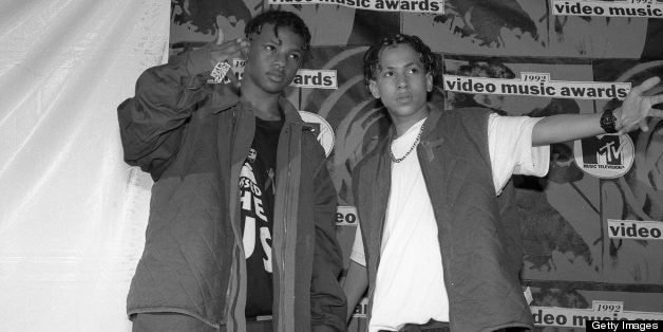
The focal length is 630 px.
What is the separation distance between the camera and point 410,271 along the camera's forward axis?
1.84 meters

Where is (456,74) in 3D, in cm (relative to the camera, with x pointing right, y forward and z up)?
(56, 281, 41)

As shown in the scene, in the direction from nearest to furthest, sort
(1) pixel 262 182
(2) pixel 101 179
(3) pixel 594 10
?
(1) pixel 262 182, (2) pixel 101 179, (3) pixel 594 10

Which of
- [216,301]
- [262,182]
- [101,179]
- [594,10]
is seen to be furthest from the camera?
[594,10]

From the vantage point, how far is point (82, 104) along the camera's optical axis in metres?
2.48

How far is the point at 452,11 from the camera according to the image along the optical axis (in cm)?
287

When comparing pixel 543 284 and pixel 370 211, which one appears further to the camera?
pixel 543 284

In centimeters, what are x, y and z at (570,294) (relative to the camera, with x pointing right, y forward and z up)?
(99, 263, -53)

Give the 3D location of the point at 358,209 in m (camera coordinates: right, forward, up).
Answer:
(0.09, 2.14, -0.15)

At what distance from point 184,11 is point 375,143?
1.01 meters

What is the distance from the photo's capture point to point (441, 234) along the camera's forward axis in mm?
1778

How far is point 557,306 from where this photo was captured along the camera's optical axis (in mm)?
2621

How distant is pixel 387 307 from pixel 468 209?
364 mm

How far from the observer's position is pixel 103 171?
246 centimetres

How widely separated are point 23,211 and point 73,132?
0.35 meters

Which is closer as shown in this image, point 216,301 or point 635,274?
point 216,301

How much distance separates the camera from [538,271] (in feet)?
8.71

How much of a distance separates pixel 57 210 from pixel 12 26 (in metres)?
0.76

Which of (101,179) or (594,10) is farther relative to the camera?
(594,10)

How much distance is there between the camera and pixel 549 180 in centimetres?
275

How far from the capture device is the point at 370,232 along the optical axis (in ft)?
6.66

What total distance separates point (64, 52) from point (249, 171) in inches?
40.9

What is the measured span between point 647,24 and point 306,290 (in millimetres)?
2059
